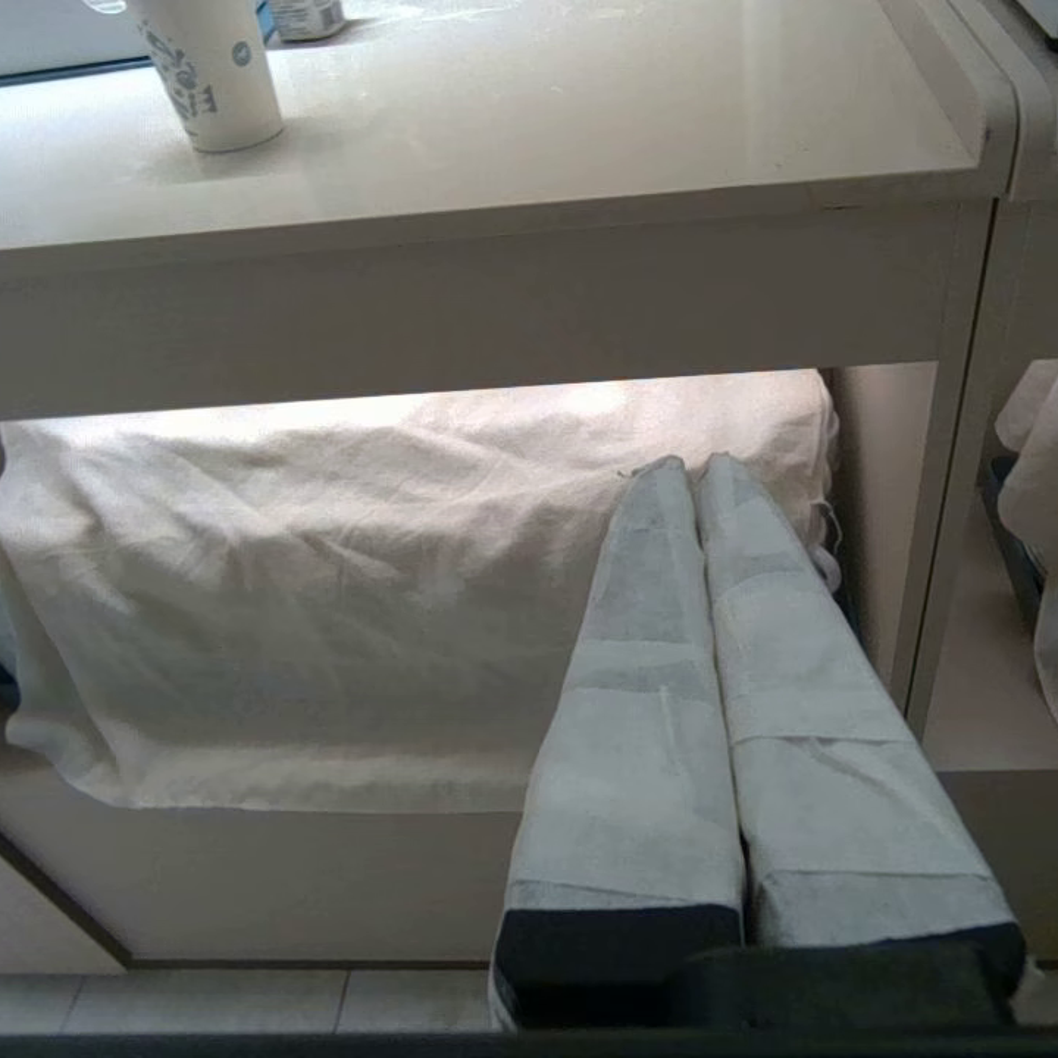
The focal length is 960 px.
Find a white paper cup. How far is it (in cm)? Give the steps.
Pixel: (221, 53)
Endpoints: (162, 79), (265, 55)
Apparent span = sqrt((265 - 162)**2 + (79 - 55)**2) = 106 px
Actual span ~ 5.4 cm
Distance = focal length * actual span / apparent span = 960 * 5.4 / 106 = 48.9 cm
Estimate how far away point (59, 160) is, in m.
0.545
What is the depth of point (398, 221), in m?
0.442
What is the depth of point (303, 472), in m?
0.807
